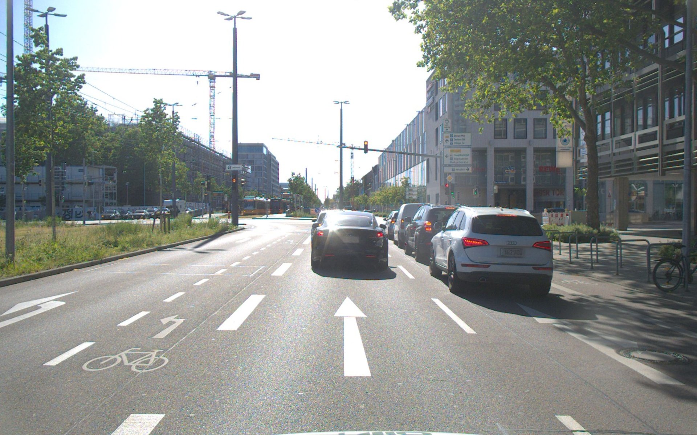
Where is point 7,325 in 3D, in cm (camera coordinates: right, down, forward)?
(-434, 133, 733)

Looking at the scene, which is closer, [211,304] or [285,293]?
[211,304]

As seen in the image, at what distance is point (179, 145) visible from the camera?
86.1 ft

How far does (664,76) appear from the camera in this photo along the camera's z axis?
2829cm

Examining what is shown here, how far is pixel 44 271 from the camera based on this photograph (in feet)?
39.5

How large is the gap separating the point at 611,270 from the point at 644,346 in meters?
9.45

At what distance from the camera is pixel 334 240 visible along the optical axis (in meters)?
14.5

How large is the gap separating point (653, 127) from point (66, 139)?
2649cm

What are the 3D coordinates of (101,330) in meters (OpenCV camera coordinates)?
(-3.08, 1.35, 7.14)

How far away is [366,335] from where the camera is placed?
7.05 m

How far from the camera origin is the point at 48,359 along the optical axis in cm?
575

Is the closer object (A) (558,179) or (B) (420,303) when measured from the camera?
(B) (420,303)

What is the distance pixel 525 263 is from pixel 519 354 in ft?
15.1

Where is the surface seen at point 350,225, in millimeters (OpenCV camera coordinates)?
(-94, 267, 14525)

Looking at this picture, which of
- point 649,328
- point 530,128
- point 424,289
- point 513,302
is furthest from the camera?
point 530,128

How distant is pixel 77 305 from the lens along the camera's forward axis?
8.68m

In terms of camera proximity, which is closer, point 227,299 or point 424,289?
point 227,299

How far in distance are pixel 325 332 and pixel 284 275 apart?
6.21m

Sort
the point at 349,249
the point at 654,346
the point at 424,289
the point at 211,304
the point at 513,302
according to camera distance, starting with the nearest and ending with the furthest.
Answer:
1. the point at 654,346
2. the point at 211,304
3. the point at 513,302
4. the point at 424,289
5. the point at 349,249

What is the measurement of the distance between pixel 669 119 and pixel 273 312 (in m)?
26.0

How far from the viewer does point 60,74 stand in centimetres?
1570

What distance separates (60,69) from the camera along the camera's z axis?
15.7 meters

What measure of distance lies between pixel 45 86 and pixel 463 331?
13460 millimetres
